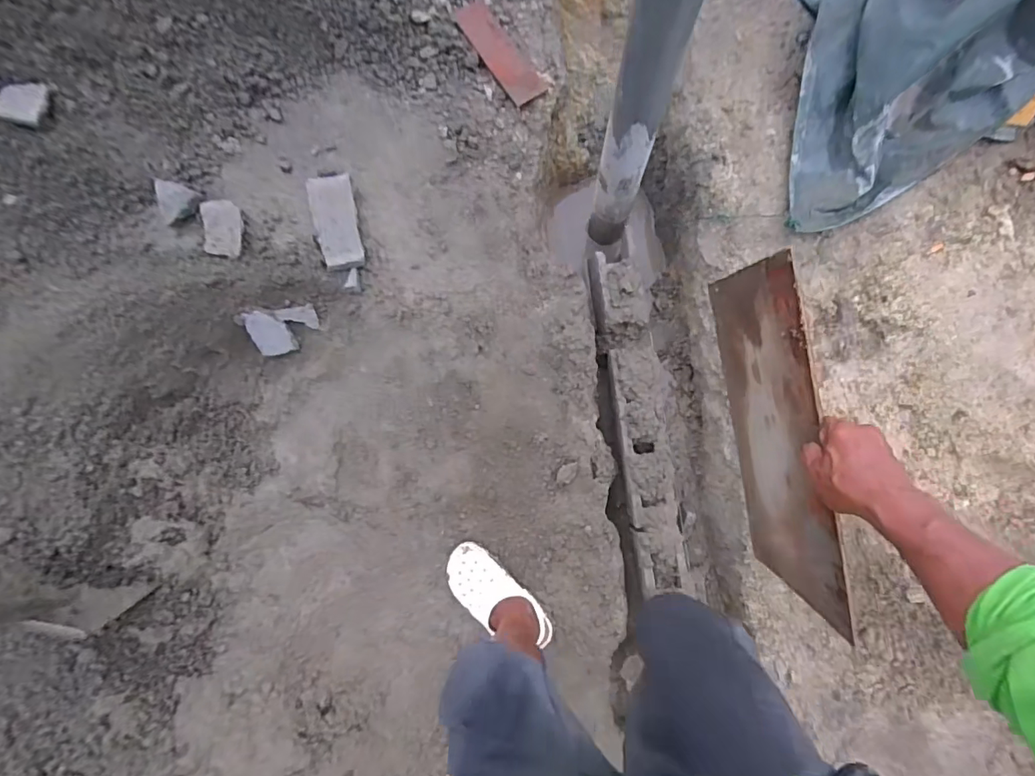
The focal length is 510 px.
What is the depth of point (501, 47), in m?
1.145
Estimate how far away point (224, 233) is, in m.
1.078
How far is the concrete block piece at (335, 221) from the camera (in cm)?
109.5
